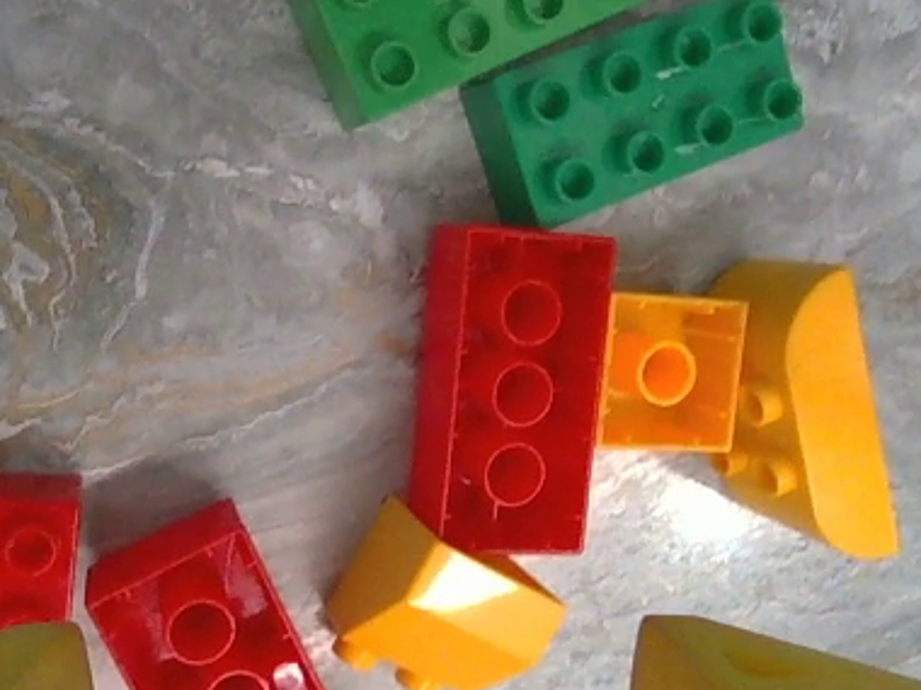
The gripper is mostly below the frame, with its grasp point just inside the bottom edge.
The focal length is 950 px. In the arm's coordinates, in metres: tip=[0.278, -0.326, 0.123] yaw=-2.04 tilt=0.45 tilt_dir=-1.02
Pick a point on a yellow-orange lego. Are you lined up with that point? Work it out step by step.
Yellow-orange lego: pixel (459, 618)
Spot straight below the gripper: (230, 455)
Offset right in the image ~ 0.038 m
Offset up in the image ~ -0.027 m
Image right, in the arm's axes = (cos(yaw), sin(yaw)) = (cos(-2.04), sin(-2.04)) = (-0.452, -0.892)
Image up, in the arm's axes = (-sin(yaw), cos(yaw)) = (0.892, -0.452)
Move = offset right * image right + offset up * image up = 0.038 * (-0.452, -0.892) + (-0.027) * (0.892, -0.452) = (-0.041, -0.022) m
Goal = tip + move = (0.278, -0.326) + (-0.041, -0.022) = (0.237, -0.348) m
Length of the move = sqrt((-0.041)**2 + (-0.022)**2) = 0.047 m
Lined up (within 0.02 m)? 0.047 >= 0.02, so no
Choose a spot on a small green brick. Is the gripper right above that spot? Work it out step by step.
Small green brick: pixel (410, 10)
Spot straight below the gripper: (230, 455)
Offset right in the image ~ 0.031 m
Offset up in the image ~ 0.086 m
Image right, in the arm's axes = (cos(yaw), sin(yaw)) = (cos(-2.04), sin(-2.04)) = (-0.452, -0.892)
Image up, in the arm's axes = (-sin(yaw), cos(yaw)) = (0.892, -0.452)
Move = offset right * image right + offset up * image up = 0.031 * (-0.452, -0.892) + 0.086 * (0.892, -0.452) = (0.063, -0.067) m
Goal = tip + move = (0.278, -0.326) + (0.063, -0.067) = (0.341, -0.393) m
Length of the move = sqrt(0.063**2 + (-0.067)**2) = 0.092 m
Lined up (within 0.02 m)? 0.092 >= 0.02, so no
